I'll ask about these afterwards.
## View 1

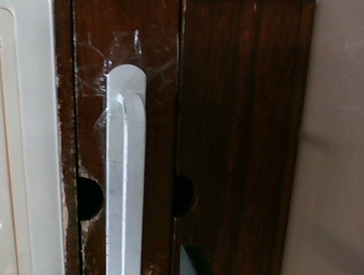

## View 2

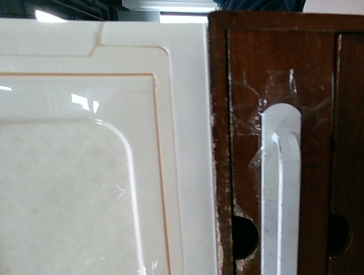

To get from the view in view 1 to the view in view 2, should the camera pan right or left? left
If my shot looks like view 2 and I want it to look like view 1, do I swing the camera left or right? right
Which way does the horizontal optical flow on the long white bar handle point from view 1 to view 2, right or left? right
